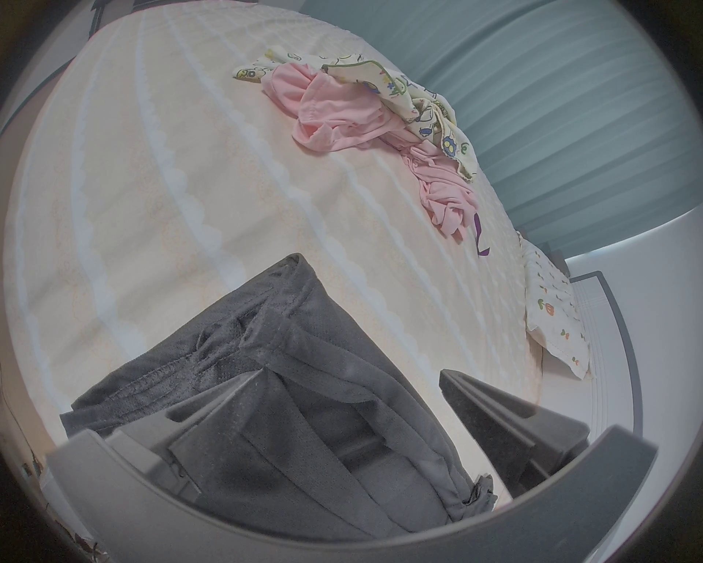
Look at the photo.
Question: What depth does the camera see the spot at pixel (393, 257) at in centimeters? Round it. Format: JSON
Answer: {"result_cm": 20}

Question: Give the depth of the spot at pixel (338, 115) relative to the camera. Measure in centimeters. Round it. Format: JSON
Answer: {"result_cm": 17}

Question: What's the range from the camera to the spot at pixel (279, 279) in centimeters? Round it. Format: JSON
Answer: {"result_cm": 12}

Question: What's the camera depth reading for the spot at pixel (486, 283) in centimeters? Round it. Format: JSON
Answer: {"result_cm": 34}

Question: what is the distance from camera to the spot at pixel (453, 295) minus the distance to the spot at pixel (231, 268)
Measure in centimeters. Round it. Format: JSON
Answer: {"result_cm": 13}

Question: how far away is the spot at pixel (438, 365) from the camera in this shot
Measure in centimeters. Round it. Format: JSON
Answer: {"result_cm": 20}

